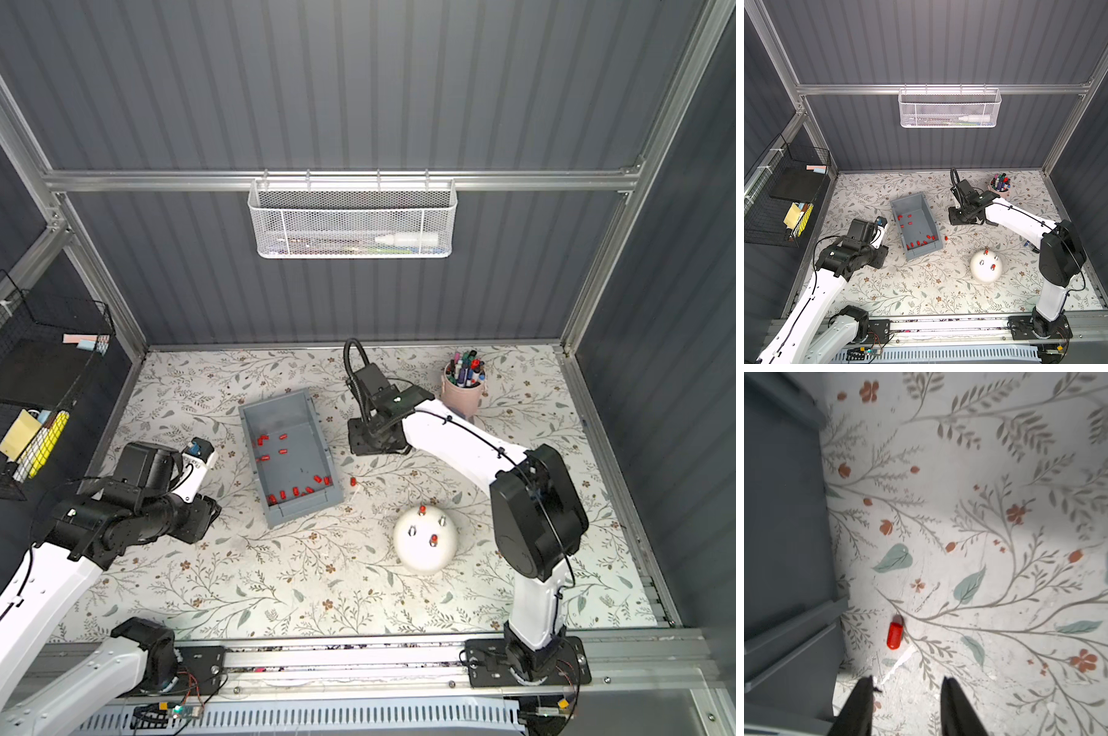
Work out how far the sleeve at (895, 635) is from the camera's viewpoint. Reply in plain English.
It's roughly 19.8 centimeters from the lens.
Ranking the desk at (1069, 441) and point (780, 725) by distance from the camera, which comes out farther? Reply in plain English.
My answer is the desk at (1069, 441).
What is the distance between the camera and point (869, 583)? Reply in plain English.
Maybe 20.5 centimeters.
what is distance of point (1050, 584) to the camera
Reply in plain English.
I'd say 18.6 centimeters.
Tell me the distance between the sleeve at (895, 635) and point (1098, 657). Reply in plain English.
14.3 centimeters
